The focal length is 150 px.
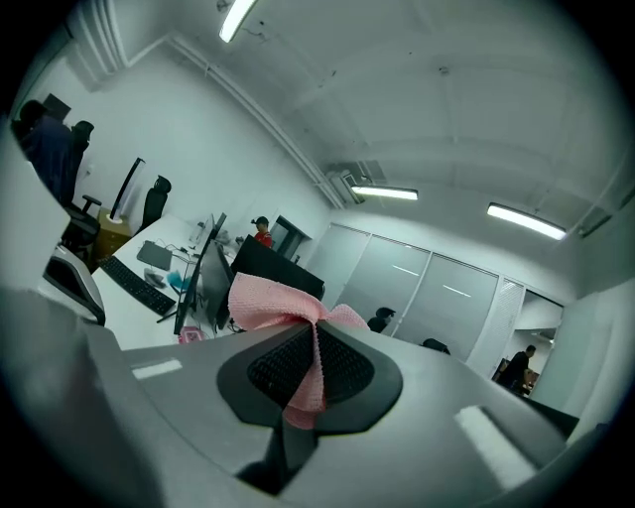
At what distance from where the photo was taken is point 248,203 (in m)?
2.512

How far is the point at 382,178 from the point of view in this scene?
2.990 meters

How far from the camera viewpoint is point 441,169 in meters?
1.917

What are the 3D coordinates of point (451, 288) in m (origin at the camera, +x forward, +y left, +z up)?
(1.721, -1.965, -0.583)

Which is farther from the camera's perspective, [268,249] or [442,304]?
[442,304]

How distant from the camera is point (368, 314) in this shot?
7.564 feet

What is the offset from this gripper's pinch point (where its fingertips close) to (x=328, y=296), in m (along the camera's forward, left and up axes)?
(2.774, -0.227, -0.893)

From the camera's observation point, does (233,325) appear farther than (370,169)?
No

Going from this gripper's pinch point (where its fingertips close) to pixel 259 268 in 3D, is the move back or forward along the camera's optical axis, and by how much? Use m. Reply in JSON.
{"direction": "forward", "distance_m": 0.745}

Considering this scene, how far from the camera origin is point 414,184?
260.8 cm

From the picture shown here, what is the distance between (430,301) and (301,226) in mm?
2892

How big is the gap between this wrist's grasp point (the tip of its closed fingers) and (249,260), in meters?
0.901

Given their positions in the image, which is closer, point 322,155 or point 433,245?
point 433,245

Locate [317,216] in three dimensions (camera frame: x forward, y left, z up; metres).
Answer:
(3.638, 0.019, 0.784)

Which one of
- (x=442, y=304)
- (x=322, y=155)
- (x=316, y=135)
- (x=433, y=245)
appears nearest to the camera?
(x=442, y=304)

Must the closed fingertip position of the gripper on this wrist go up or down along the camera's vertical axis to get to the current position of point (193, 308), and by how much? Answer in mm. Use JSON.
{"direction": "down", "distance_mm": 242}

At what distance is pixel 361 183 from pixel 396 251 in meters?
1.744

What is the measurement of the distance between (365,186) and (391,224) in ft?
3.010

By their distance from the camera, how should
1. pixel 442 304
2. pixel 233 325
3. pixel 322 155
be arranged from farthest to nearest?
pixel 322 155, pixel 442 304, pixel 233 325

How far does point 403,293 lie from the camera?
2.125 metres

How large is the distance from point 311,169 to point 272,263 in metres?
2.447

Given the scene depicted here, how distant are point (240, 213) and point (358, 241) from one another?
233.5 centimetres

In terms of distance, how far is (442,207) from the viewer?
2206 mm

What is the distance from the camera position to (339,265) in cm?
303.1

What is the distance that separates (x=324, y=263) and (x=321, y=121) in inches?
110.05

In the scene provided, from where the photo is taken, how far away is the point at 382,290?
2342 millimetres

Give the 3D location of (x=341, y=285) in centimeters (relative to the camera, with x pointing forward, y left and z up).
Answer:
(281.9, -46.4, -71.0)
